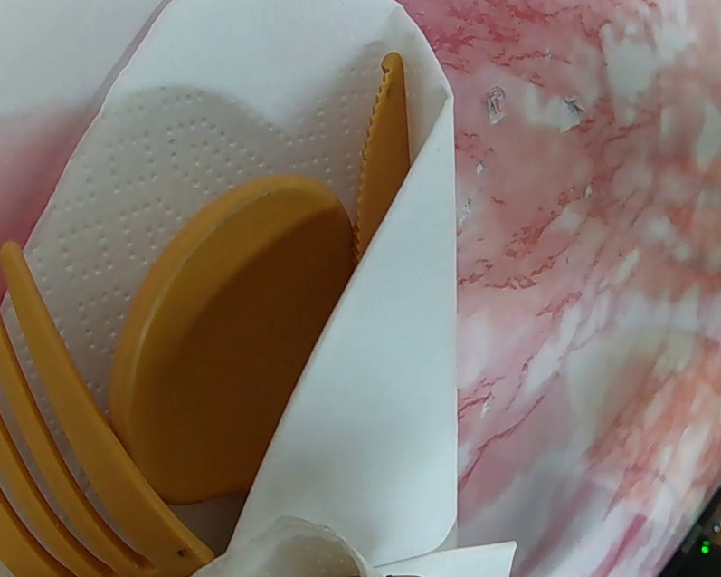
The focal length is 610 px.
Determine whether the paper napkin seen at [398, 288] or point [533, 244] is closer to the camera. The closer one is the paper napkin seen at [398, 288].
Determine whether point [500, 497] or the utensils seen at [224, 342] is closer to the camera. The closer one is the utensils seen at [224, 342].
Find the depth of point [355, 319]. The camera is 7.9cm from point [355, 319].
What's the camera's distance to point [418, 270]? Maybe 8.4cm.
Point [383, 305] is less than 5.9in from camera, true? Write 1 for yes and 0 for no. 1
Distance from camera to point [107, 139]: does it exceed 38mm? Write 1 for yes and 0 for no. 1
